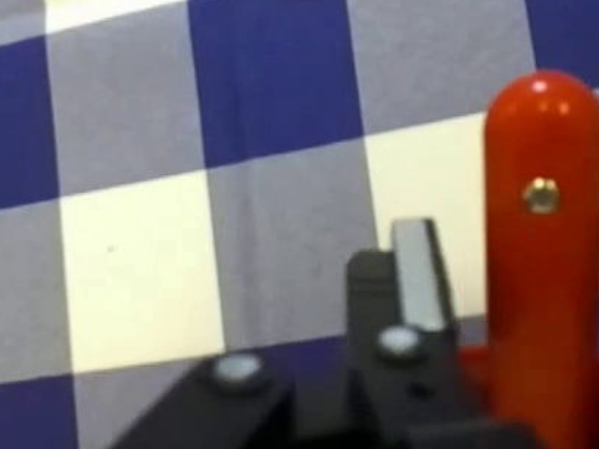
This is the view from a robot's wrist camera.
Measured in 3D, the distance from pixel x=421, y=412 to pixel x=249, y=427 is 1.8 cm.
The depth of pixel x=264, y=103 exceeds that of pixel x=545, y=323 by 10.3 cm.
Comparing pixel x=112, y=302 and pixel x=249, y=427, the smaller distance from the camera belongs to pixel x=249, y=427.
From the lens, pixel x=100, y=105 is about 27.5 cm away.
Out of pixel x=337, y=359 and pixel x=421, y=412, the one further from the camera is pixel x=337, y=359.
